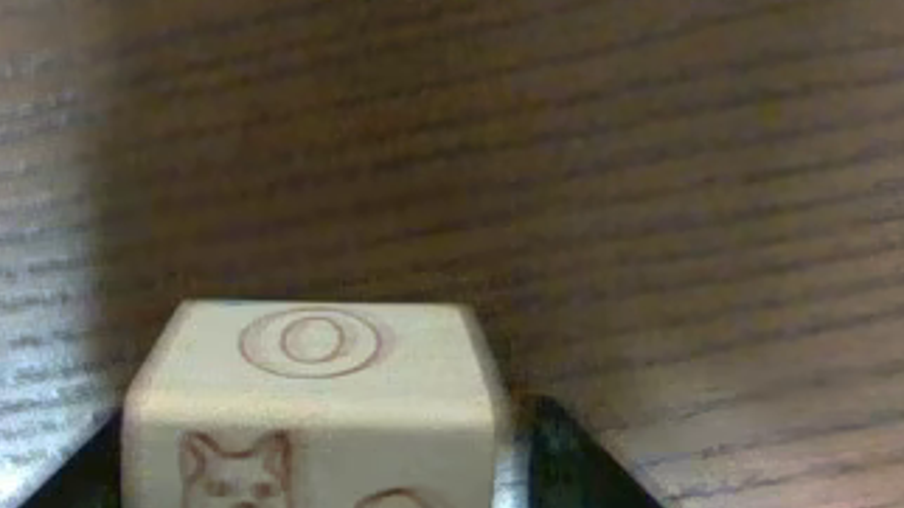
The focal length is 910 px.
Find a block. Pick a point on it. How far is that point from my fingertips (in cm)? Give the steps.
Where the fingertips would meet: at (321, 479), depth ≈ 9.5 cm
Block: at (315, 411), depth ≈ 7.3 cm
Ahead = object depth - fingertip depth = 7.3 - 9.5 = -2.2 cm
Right of the fingertips ≈ 0.0 cm
Down from the fingertips ≈ -1.3 cm
Distance = √(ahead² + right² + down²) = √((-2.2)² + 0.0² + (-1.3)²) = 2.6 cm
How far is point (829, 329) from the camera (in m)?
0.10
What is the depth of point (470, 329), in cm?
9.0
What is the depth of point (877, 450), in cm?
10.2
